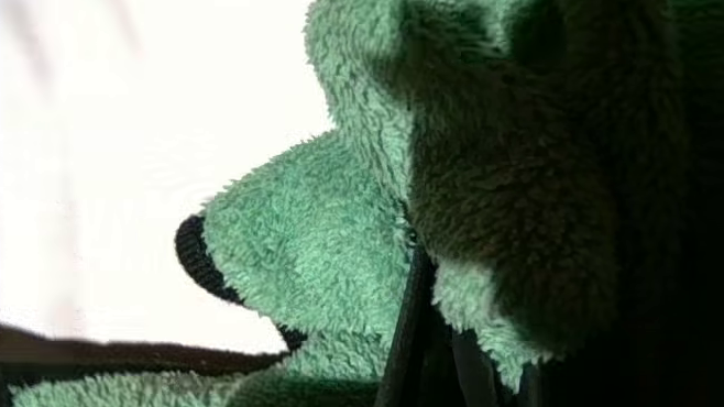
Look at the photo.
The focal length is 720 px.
Question: Find the depth of the spot at [307, 125]. A rough figure will do.
Answer: 13 centimeters

Question: Find the depth of the spot at [188, 365]. A rough figure will do.
Answer: 15 centimeters

Question: Find the depth of the spot at [284, 130]. A rough figure will do.
Answer: 13 centimeters

Question: Find the depth of the spot at [276, 375]. A rough figure will do.
Answer: 14 centimeters

